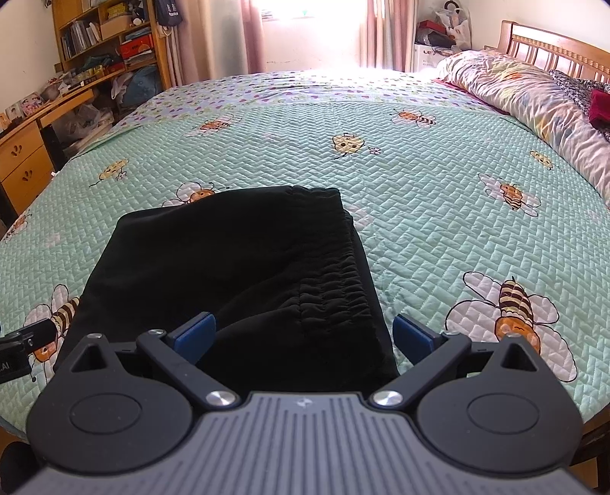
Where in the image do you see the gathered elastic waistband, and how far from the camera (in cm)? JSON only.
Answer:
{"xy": [336, 293], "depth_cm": 20.0}

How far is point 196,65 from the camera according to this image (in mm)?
1832

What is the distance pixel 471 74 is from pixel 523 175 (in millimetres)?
908

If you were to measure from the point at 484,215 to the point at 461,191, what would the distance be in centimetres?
7.2

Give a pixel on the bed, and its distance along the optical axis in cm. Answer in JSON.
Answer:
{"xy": [439, 213], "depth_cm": 39.8}

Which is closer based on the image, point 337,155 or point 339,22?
point 337,155

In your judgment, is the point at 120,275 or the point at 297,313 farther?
the point at 120,275

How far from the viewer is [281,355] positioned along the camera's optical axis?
17.9 centimetres

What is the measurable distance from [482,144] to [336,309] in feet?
2.237

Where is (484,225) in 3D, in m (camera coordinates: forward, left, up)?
(0.375, -0.275, 0.034)

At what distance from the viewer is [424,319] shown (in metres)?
0.268

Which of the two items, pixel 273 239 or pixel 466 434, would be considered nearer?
pixel 466 434

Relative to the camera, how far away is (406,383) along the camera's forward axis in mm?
62

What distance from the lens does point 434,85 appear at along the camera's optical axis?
45.27 inches

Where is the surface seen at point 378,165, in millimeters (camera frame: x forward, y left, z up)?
(507, -136, 153)

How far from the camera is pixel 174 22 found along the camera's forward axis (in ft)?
4.951

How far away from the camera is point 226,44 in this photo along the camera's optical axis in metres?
1.780

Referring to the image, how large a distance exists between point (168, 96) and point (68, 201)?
0.987m

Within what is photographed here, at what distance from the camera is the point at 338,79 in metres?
1.156
